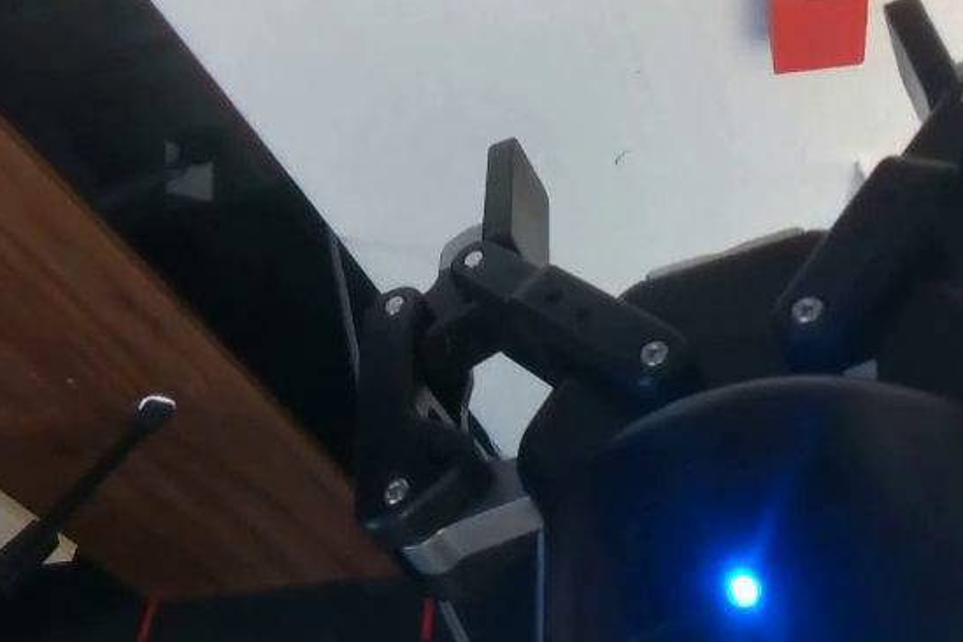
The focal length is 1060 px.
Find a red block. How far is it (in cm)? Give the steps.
Position in the image: (814, 6)
Edges: (768, 9), (869, 0)
Size in pixels = sqrt((869 - 768)**2 + (9 - 0)**2) = 101 px
True size ~ 5.1 cm
Distance = focal length * true size / size in pixels = 1060 * 5.1 / 101 = 53.5 cm
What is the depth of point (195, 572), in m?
1.30
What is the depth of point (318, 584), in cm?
130.2
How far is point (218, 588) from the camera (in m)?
1.33
